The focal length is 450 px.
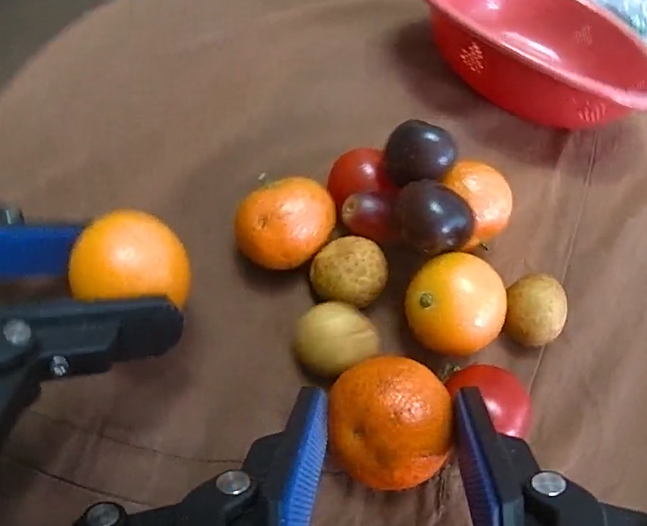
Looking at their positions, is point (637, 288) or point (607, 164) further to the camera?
point (607, 164)

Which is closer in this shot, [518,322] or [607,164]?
[518,322]

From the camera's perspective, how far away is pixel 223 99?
0.779 ft

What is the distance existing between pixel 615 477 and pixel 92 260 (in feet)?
0.667

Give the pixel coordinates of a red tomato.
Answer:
[497, 397]

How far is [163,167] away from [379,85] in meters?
0.136

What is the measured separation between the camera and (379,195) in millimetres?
165

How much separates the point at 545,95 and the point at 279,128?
0.143 metres

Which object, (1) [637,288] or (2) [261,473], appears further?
(1) [637,288]

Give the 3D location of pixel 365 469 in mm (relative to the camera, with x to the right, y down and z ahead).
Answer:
(11, 57, 114)

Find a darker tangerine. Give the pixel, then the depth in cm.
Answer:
[390, 421], 11.1 cm

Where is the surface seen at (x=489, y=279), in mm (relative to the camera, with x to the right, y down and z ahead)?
(57, 5, 148)

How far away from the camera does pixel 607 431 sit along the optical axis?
147 millimetres

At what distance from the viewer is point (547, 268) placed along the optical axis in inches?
7.54

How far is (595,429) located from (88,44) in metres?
0.391

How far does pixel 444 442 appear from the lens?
110 mm

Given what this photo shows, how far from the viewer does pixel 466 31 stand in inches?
8.17

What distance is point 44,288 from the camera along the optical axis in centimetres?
16.4

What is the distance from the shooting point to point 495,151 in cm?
23.3
